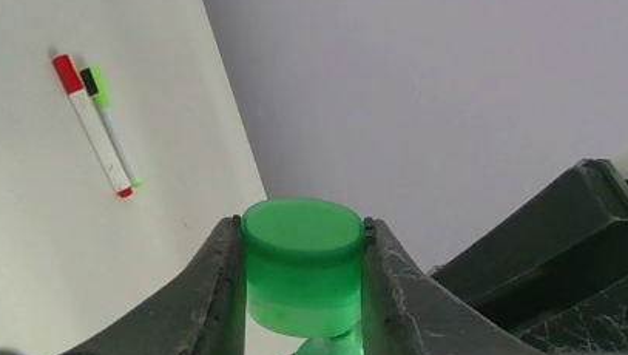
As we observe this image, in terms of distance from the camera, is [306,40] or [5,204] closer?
[5,204]

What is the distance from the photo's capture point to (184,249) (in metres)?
0.60

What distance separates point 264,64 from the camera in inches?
31.12

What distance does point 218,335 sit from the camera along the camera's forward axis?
88mm

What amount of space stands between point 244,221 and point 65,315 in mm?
366

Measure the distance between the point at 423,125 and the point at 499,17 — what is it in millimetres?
139

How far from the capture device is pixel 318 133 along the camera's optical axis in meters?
0.78

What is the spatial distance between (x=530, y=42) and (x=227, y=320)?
651 mm

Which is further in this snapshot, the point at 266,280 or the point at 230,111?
the point at 230,111

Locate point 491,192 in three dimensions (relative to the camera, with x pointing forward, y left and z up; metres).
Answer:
(0.715, -0.191, -0.016)

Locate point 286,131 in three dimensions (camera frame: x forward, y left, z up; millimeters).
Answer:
(792, 33, 55)

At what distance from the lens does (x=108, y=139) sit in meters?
0.54

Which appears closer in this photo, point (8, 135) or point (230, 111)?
point (8, 135)

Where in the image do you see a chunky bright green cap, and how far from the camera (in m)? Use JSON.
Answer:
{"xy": [304, 269], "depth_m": 0.132}

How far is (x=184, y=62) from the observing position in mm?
686

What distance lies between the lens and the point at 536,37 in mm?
678

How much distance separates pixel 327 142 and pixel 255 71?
125 millimetres

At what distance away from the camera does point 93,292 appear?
487 mm
